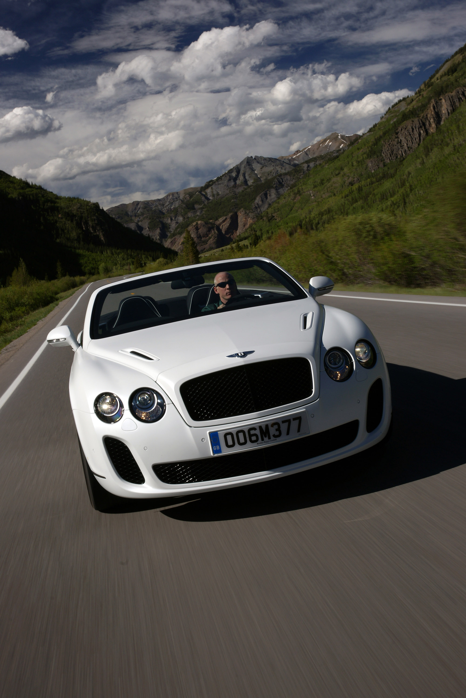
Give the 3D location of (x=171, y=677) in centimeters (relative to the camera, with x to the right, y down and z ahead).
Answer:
(-22, 114, 188)

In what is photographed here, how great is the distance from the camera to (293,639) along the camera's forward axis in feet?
6.49

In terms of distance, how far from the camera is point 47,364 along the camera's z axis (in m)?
9.96

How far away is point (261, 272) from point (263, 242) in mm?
22097

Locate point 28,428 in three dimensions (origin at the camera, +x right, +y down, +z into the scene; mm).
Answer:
(-2101, 820, 5539)

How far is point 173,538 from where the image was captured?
9.50ft

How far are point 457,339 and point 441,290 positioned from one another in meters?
6.46

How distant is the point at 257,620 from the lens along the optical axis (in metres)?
2.12

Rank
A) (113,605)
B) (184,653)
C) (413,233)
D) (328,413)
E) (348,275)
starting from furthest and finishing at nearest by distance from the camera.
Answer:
1. (348,275)
2. (413,233)
3. (328,413)
4. (113,605)
5. (184,653)

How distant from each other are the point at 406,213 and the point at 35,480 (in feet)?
41.9

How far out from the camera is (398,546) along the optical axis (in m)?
2.49

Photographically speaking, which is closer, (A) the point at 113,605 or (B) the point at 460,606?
(B) the point at 460,606

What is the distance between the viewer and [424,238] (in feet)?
42.9

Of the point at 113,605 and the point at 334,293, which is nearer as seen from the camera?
the point at 113,605

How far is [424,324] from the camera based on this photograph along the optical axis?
8.21m

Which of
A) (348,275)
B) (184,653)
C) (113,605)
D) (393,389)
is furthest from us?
(348,275)

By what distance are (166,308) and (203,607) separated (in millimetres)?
2780

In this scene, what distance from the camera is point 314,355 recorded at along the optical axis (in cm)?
304

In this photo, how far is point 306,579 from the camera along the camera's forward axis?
7.68 feet

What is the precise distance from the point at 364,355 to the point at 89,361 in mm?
1789

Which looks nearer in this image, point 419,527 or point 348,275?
point 419,527

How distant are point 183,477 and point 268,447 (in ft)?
1.60

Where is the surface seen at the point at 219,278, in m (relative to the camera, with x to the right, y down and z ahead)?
(-0.12, -0.61, 4.64)
